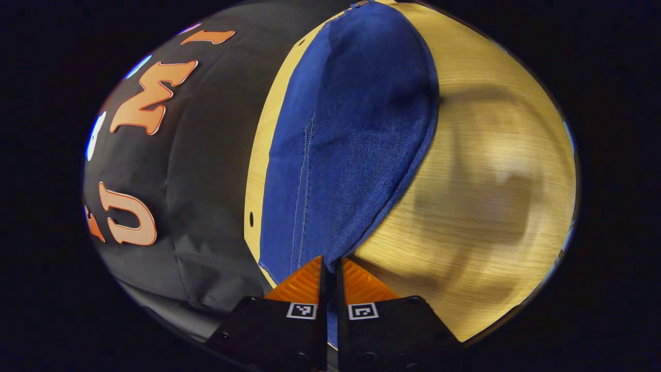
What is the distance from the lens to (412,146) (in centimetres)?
10.2

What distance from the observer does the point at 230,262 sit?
54.0 cm

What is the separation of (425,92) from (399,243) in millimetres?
134

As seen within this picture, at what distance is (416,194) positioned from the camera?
0.105 m

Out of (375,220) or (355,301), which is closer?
(355,301)

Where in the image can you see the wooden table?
(496, 206)

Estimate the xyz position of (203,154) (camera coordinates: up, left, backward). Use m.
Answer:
(0.131, 0.421, -0.423)

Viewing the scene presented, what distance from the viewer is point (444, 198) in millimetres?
89

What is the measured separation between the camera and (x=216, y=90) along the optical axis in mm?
375

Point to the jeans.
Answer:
(351, 134)

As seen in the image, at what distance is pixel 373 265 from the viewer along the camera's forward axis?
5.00 inches

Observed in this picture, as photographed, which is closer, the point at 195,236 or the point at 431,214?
the point at 431,214

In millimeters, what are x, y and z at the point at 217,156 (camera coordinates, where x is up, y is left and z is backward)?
(126, 384, -460)

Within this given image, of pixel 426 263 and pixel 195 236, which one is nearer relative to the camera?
pixel 426 263

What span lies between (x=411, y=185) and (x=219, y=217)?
63.6 centimetres

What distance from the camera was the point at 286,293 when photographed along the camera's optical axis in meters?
0.076

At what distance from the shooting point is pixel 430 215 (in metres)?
0.096
